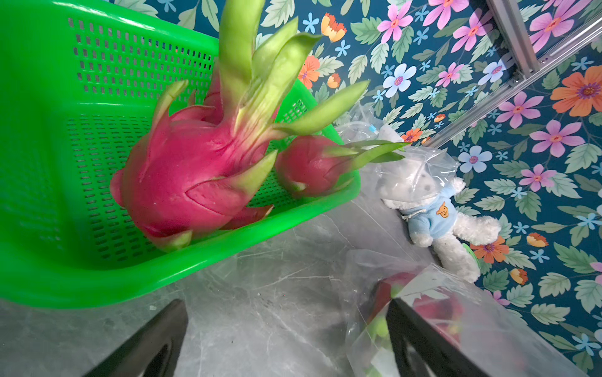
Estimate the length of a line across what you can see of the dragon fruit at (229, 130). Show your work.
Actual size ≈ 18.4 cm
Edge pixels: (146, 236), (306, 33)
Apparent size = sqrt((306 - 146)^2 + (236 - 33)^2) = 258 px
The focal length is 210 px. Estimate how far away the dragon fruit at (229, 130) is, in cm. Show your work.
Depth = focal length * actual size / apparent size = 210 * 18.4 / 258 = 15.0 cm
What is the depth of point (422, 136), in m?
0.791
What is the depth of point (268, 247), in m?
0.294
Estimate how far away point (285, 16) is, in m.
0.403
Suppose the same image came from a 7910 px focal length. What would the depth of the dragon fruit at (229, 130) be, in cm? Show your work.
Depth = focal length * actual size / apparent size = 7910 * 18.4 / 258 = 564.1 cm
